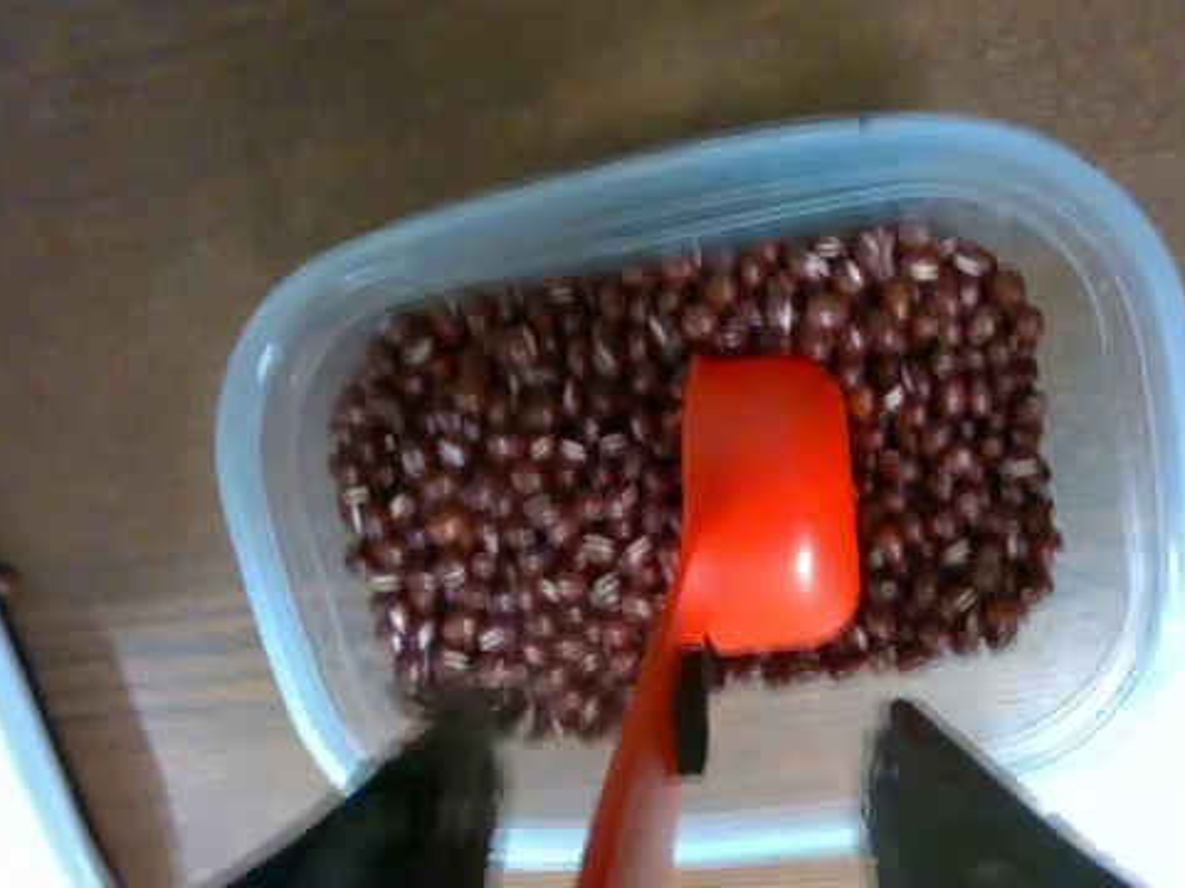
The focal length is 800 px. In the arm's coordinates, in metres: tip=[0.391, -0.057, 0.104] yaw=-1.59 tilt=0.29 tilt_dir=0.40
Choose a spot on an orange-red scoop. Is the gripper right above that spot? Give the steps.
Orange-red scoop: pixel (771, 494)
Where the gripper would land: (692, 735)
Offset right in the picture ≈ 0.008 m
Offset up in the picture ≈ 0.020 m
Picture right, in the arm's axes = (cos(yaw), sin(yaw)) = (cos(-1.59), sin(-1.59)) = (-0.019, -1.000)
Picture up, in the arm's axes = (-sin(yaw), cos(yaw)) = (1.000, -0.019)
Move = offset right × picture right + offset up × picture up = 0.008 × (-0.019, -1.000) + 0.020 × (1.000, -0.019) = (0.020, -0.008) m
Target = tip + move = (0.391, -0.057) + (0.020, -0.008) = (0.411, -0.065) m
Distance to move = √(0.020² + (-0.008)²) = 0.022 m
Lined up (within 0.02 m)? 0.022 ≥ 0.02, so no
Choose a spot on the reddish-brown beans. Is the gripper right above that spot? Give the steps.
Reddish-brown beans: pixel (504, 494)
Where the gripper would land: (692, 735)
Offset right in the picture ≈ -0.042 m
Offset up in the picture ≈ 0.016 m
Picture right, in the arm's axes = (cos(yaw), sin(yaw)) = (cos(-1.59), sin(-1.59)) = (-0.019, -1.000)
Picture up, in the arm's axes = (-sin(yaw), cos(yaw)) = (1.000, -0.019)
Move = offset right × picture right + offset up × picture up = -0.042 × (-0.019, -1.000) + 0.016 × (1.000, -0.019) = (0.017, 0.042) m
Target = tip + move = (0.391, -0.057) + (0.017, 0.042) = (0.408, -0.015) m
Distance to move = √(0.017² + 0.042²) = 0.045 m
Lined up (within 0.02 m)? 0.045 ≥ 0.02, so no
